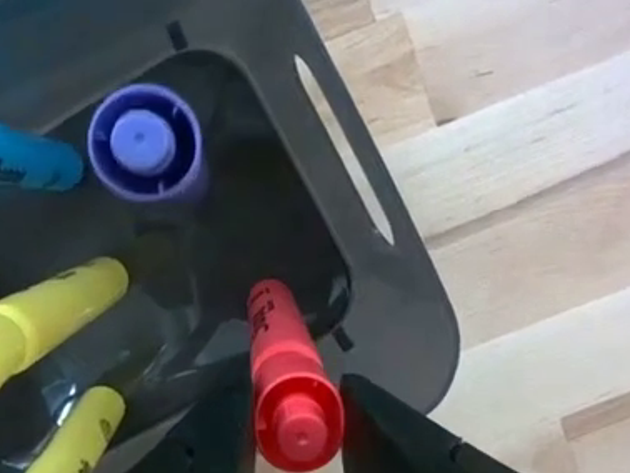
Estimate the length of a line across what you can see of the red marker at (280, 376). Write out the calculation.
Physical size ≈ 1.5 cm
Endpoints: (252, 378), (326, 373)
Size in pixels = √((326 - 252)² + (378 - 373)²) = 74 px
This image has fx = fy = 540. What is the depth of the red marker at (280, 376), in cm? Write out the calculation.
Depth = focal length · physical size / size in pixels = 540 · 1.5 / 74 = 10.9 cm
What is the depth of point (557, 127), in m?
0.205
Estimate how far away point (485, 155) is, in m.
0.206
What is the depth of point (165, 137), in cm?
8.3
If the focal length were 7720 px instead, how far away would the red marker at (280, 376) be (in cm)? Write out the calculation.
Depth = focal length · physical size / size in pixels = 7720 · 1.5 / 74 = 156.5 cm
